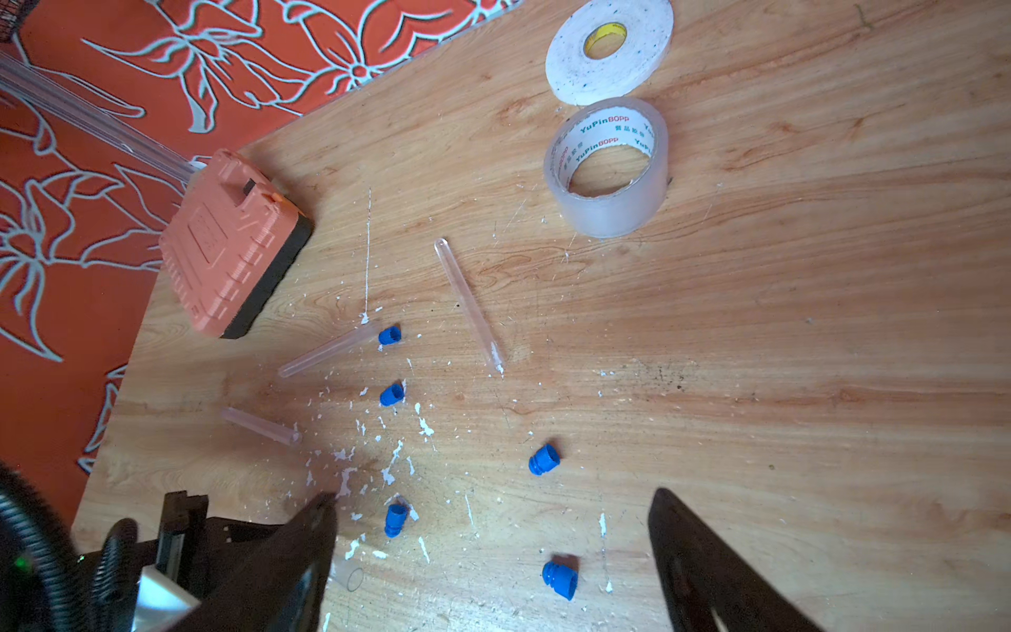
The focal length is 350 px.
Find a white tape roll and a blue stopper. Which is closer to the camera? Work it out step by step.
White tape roll: pixel (584, 80), depth ≈ 35.2 cm
Blue stopper: pixel (545, 459), depth ≈ 26.0 cm
Depths: 26.0 < 35.2
Closer to the camera: blue stopper
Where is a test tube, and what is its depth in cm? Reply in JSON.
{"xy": [479, 325], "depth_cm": 32.9}
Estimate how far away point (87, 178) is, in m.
0.655
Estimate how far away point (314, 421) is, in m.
0.390
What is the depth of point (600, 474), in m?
0.252
